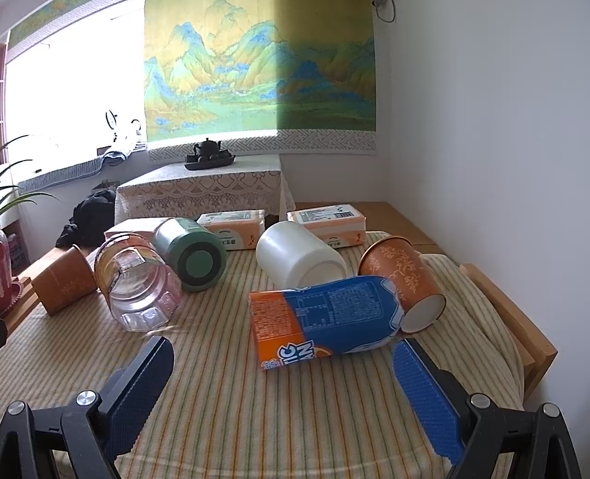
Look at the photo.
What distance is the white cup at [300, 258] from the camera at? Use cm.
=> ~27.8 cm
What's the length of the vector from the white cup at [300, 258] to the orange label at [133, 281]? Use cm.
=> ~16.7 cm
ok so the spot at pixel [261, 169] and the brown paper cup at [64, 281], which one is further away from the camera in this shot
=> The spot at pixel [261, 169]
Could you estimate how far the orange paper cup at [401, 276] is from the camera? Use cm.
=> ~25.7 cm
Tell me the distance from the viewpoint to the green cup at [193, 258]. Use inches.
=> ~12.5 in
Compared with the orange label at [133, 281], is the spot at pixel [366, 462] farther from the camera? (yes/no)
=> No
